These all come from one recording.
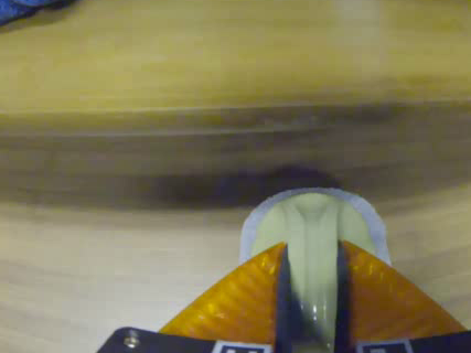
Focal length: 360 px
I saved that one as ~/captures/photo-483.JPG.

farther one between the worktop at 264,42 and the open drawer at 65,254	the open drawer
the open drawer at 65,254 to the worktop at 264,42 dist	18.4 centimetres
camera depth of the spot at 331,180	22.6 centimetres
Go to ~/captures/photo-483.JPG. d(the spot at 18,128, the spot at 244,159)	15.1 centimetres
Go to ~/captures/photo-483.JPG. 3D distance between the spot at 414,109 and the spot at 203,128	7.4 centimetres
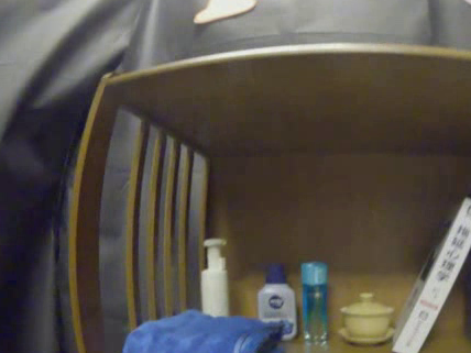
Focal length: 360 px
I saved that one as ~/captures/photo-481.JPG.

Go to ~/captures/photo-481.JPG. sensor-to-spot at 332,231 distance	61.7 centimetres
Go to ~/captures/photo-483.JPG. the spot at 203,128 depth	11.9 centimetres
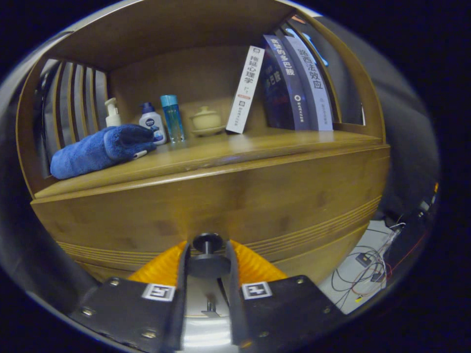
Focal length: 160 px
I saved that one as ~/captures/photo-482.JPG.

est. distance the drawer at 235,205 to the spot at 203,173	4.0 centimetres
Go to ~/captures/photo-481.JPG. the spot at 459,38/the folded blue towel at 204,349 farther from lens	the spot at 459,38
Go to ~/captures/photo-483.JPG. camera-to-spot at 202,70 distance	12.5 centimetres
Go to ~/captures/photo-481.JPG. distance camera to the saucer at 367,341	43.9 centimetres
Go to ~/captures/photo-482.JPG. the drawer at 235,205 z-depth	13.0 centimetres
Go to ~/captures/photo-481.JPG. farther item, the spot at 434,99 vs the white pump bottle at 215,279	the white pump bottle at 215,279
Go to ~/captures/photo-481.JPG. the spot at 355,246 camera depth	59.5 centimetres
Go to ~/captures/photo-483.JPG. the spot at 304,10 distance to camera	15.0 centimetres
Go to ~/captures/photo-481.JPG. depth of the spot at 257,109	49.4 centimetres
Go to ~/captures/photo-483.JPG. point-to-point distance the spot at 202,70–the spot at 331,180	13.3 centimetres
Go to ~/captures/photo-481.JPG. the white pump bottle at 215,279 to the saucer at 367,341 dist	26.8 centimetres
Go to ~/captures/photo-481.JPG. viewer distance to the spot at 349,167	64.4 centimetres
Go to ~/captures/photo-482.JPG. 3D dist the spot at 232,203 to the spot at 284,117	27.2 centimetres
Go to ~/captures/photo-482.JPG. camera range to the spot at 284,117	31.1 centimetres
